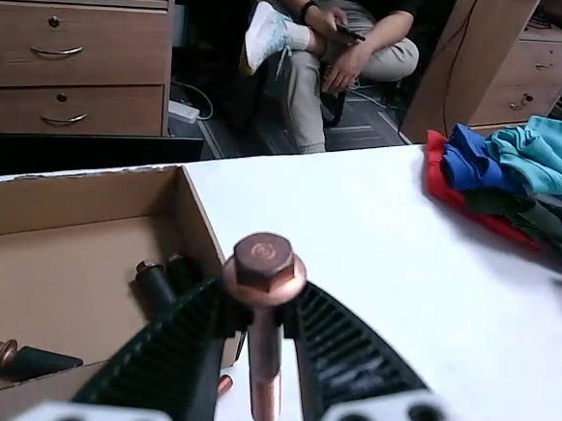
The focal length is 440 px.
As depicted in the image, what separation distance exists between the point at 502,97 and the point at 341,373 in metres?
2.00

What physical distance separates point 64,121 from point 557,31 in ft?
6.04

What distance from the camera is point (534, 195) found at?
16.29 inches

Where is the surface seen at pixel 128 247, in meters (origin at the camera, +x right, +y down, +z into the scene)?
(-0.127, 0.030, 0.364)

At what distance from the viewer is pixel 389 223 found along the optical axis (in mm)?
455

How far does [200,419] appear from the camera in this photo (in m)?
0.09

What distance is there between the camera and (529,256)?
45.5cm

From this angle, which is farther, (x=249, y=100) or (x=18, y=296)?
(x=249, y=100)

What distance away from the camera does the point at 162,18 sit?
3.361 feet

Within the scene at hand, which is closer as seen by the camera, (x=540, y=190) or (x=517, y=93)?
(x=540, y=190)

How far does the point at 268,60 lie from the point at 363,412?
1585mm

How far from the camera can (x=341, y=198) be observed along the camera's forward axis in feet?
1.54

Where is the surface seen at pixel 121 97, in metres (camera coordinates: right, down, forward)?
(-0.416, -0.295, 1.142)

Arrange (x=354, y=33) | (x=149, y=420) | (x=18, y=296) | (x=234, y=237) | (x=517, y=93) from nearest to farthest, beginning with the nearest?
(x=149, y=420), (x=18, y=296), (x=234, y=237), (x=354, y=33), (x=517, y=93)

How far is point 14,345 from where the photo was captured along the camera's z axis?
0.28 metres

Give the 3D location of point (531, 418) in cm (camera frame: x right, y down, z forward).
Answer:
(18.3, 15.2, 32.0)

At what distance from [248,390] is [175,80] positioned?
1.91 metres

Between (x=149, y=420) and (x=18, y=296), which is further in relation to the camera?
(x=18, y=296)

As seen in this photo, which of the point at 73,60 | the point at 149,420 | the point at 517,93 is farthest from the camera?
the point at 517,93

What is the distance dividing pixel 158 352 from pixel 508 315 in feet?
1.24

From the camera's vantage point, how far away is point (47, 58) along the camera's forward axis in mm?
998

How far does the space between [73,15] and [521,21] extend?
1.45m

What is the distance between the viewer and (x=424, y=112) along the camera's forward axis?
2068 mm
